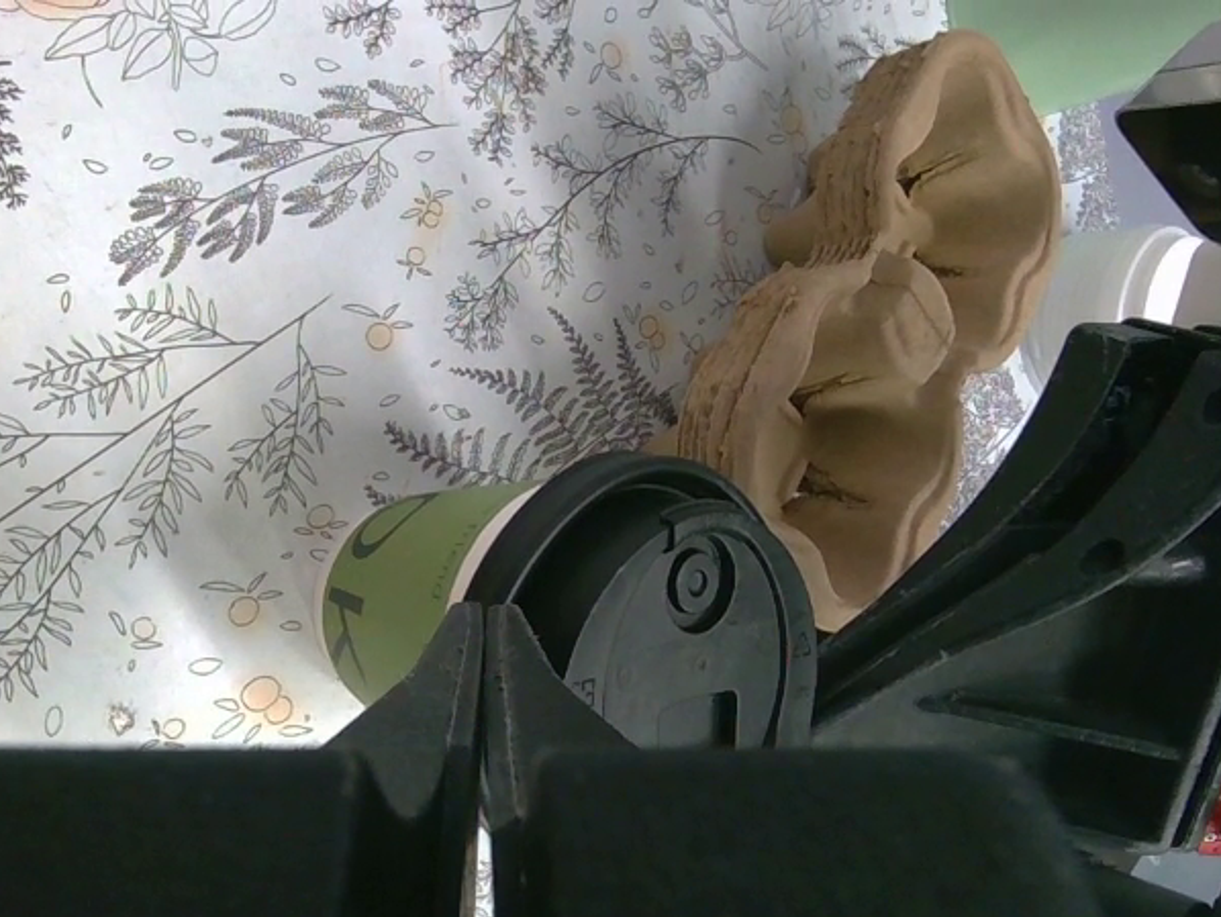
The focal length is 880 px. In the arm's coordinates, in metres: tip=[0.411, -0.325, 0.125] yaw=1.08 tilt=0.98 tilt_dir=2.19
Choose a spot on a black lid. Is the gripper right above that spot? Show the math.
Black lid: pixel (644, 566)
Where the gripper would land: (266, 554)
Gap right in the image ≈ 0.024 m
Gap up in the image ≈ 0.007 m
Image right, in the arm's axes = (cos(yaw), sin(yaw)) = (cos(1.08), sin(1.08)) = (0.471, 0.882)
Image up, in the arm's axes = (-sin(yaw), cos(yaw)) = (-0.882, 0.471)
Move = gap right × image right + gap up × image up = 0.024 × (0.471, 0.882) + 0.007 × (-0.882, 0.471) = (0.005, 0.024) m
Target = tip + move = (0.411, -0.325) + (0.005, 0.024) = (0.416, -0.301) m
Length of the move = √(0.005² + 0.024²) = 0.025 m
Lined up (within 0.02 m)? 0.025 ≥ 0.02, so no
